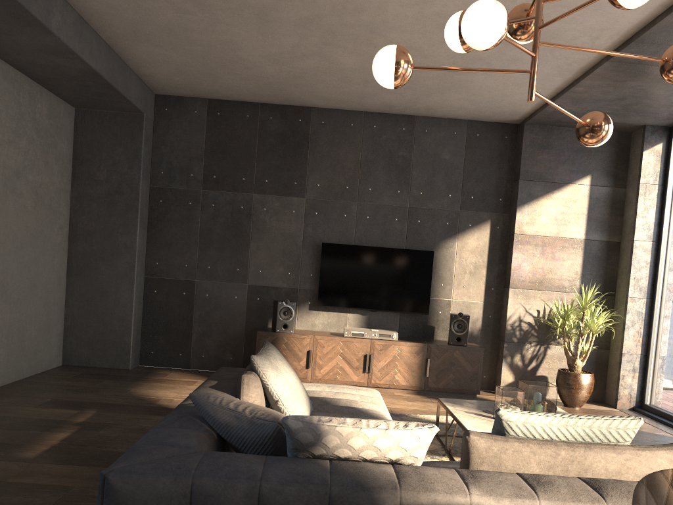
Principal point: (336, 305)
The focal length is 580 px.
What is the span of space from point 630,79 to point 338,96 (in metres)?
2.73

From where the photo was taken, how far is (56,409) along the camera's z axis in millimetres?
4510

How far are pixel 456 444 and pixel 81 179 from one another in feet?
15.5

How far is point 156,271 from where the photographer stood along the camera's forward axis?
21.5 feet

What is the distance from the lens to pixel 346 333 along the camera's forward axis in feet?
20.2

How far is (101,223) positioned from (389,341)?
3332 mm

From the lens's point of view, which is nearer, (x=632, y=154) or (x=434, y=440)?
(x=434, y=440)

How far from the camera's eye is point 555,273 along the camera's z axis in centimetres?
645

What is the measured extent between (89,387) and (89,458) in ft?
6.69

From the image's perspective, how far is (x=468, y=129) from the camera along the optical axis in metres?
6.54

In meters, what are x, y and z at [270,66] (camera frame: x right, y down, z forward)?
(-0.61, -2.19, 5.32)

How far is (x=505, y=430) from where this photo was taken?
81.8 inches

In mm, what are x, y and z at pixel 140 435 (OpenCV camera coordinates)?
(-1348, 895, 4001)

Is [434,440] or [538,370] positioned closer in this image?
[434,440]

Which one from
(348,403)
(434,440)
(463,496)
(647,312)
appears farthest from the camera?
(647,312)

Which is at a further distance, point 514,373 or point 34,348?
point 514,373

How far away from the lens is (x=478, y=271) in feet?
21.8

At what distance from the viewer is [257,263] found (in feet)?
21.6

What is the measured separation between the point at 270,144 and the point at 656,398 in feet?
16.2

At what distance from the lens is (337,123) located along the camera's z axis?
651cm

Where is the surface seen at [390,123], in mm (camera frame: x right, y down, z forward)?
(609, -2042, 6524)

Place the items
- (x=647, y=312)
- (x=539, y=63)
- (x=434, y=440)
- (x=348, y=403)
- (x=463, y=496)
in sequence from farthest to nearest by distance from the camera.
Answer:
(x=647, y=312), (x=539, y=63), (x=434, y=440), (x=348, y=403), (x=463, y=496)

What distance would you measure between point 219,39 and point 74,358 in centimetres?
368
